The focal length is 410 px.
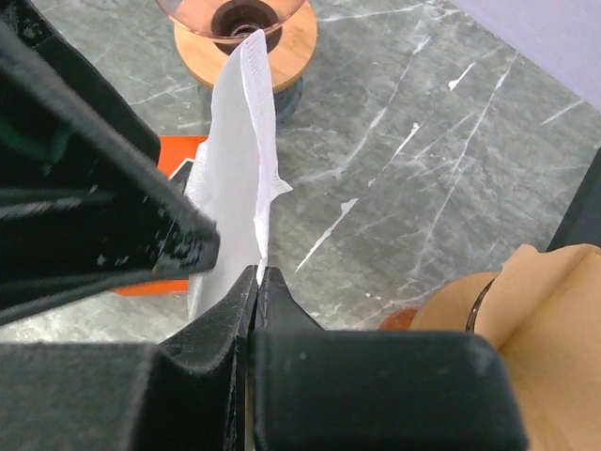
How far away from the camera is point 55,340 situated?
367 mm

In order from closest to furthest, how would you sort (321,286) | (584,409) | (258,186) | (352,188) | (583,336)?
(258,186) < (584,409) < (583,336) < (321,286) < (352,188)

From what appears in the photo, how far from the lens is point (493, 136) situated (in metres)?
0.46

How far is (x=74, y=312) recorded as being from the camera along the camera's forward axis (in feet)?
1.23

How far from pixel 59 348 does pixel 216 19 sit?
14.25 inches

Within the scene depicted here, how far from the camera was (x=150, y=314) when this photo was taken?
1.251 ft

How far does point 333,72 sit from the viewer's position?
46.1cm

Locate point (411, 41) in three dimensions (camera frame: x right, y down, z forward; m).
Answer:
(0.129, -0.214, 0.480)

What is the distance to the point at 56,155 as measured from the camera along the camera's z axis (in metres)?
0.08

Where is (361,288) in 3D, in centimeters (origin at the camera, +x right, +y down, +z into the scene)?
(5.9, 6.3, 40.8)

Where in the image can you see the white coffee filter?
(235, 179)

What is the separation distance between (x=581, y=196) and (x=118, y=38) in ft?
1.74

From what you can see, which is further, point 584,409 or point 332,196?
point 332,196

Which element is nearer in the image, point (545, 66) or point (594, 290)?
point (594, 290)

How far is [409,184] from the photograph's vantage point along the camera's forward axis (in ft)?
1.44

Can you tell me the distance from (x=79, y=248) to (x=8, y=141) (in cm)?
2.7

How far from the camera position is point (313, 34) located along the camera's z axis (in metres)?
0.34

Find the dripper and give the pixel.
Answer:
[279, 13]

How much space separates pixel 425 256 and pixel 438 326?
6.52 inches
